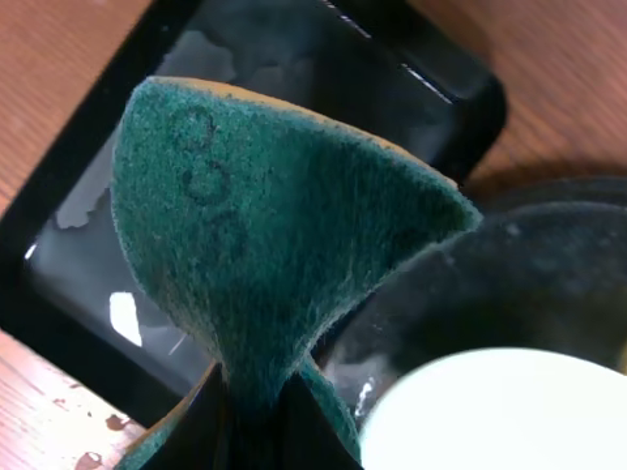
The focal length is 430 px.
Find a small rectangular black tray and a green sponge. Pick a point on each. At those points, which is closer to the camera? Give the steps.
Small rectangular black tray: pixel (379, 73), depth ≈ 25.7 cm
Green sponge: pixel (274, 208), depth ≈ 6.8 cm
Comparison: 6.8 < 25.7
Closer: green sponge
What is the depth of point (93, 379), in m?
0.241
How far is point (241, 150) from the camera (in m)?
0.067
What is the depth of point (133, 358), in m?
0.274
